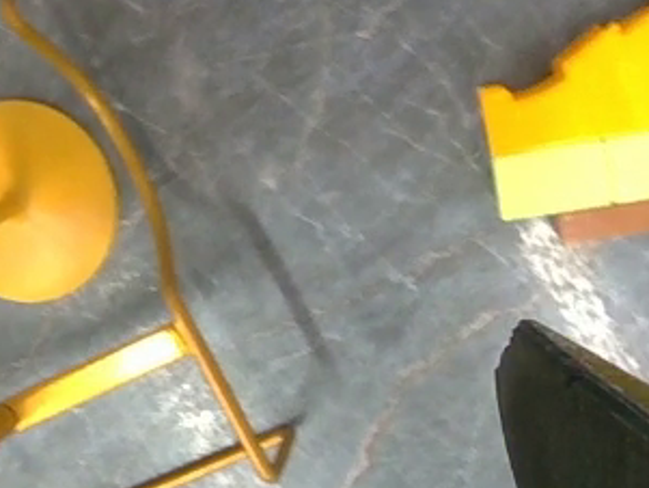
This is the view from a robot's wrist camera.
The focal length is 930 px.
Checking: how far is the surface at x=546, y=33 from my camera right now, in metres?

Approximately 0.302 m

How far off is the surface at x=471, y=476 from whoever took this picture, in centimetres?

Approximately 33.7 cm

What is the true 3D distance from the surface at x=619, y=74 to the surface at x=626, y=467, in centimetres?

Approximately 19.0 cm

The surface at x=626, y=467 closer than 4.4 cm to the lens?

No

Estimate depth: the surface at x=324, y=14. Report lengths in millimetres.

Approximately 308 mm

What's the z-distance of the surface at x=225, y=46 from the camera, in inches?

Approximately 12.4 in

